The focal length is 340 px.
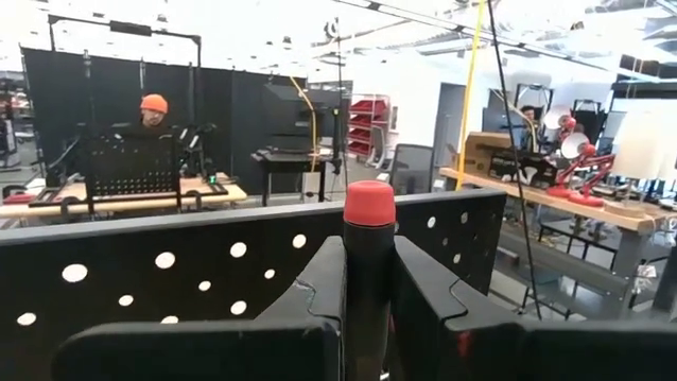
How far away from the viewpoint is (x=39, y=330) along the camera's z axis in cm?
10.5

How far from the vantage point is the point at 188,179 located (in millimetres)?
2314

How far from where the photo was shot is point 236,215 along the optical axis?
130 mm

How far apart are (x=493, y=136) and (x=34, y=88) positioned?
12.437 feet

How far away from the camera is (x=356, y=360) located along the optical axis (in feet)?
0.341

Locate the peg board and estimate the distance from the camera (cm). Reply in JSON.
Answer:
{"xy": [158, 266], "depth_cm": 11.8}

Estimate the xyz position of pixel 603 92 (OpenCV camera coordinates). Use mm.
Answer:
(3645, -1345, 4669)

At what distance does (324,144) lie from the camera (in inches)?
105.06

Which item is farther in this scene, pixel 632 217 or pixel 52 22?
pixel 52 22

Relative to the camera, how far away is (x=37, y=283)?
0.102m

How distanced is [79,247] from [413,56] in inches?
226.85

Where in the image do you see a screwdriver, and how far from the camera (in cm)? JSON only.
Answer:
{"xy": [368, 266], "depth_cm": 9.7}

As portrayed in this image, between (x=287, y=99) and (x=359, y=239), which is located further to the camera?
(x=287, y=99)

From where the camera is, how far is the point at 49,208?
1800 mm

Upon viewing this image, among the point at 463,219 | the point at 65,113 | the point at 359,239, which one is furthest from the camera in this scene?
the point at 65,113

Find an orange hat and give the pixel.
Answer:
[154,104]

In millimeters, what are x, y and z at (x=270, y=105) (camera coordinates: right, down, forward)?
(-494, -612, 2491)

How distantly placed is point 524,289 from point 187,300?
3.090 metres

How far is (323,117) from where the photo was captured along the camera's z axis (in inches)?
100.17

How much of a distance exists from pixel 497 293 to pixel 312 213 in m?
3.001
